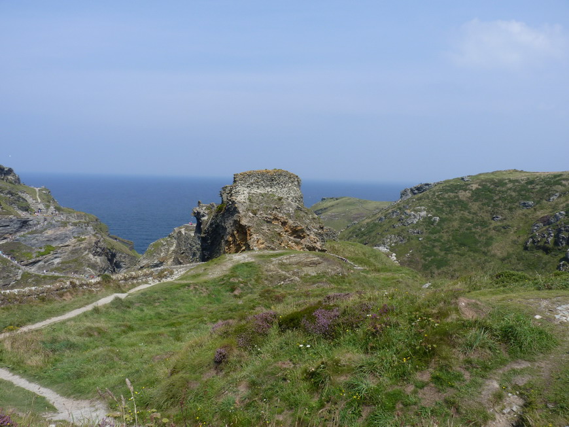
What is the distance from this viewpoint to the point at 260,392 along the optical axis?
9617mm

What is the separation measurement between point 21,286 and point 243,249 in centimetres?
4846

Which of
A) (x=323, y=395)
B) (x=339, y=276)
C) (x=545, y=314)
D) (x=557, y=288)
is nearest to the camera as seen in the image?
(x=323, y=395)

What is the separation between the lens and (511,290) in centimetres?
1577

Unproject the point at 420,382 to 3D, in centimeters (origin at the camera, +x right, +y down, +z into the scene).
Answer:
(358, 444, 851)

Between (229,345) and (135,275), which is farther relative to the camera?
(135,275)

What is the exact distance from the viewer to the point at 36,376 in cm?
1427

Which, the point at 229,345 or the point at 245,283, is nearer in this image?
the point at 229,345

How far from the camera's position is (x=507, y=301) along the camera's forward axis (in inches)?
485

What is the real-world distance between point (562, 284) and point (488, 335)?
27.1 feet

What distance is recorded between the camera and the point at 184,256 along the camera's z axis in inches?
2579

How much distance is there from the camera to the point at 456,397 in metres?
7.87

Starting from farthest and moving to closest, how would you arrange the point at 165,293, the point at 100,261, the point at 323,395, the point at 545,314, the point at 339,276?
the point at 100,261, the point at 339,276, the point at 165,293, the point at 545,314, the point at 323,395

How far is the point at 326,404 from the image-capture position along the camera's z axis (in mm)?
8625

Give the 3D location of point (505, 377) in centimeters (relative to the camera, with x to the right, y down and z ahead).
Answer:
(567, 420, 830)

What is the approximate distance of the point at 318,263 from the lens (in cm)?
3619

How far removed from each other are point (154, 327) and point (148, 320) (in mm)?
2356

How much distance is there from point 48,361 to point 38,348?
5.49ft

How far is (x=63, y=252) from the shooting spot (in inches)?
3017

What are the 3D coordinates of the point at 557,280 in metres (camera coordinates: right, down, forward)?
(12.81, 3.16, 15.21)

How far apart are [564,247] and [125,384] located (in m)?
99.3

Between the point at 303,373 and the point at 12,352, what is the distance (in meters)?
15.7

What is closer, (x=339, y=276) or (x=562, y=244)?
(x=339, y=276)
